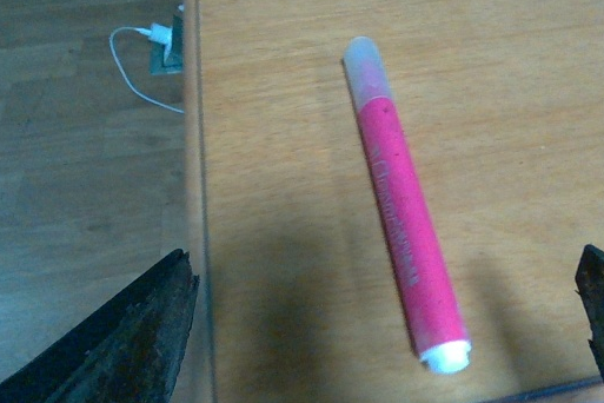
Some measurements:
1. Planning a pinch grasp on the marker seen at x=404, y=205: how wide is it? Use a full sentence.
Side to side, the width of the marker seen at x=404, y=205 is about 1.6 cm.
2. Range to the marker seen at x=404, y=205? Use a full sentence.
The marker seen at x=404, y=205 lies at roughly 15.4 cm from the camera.
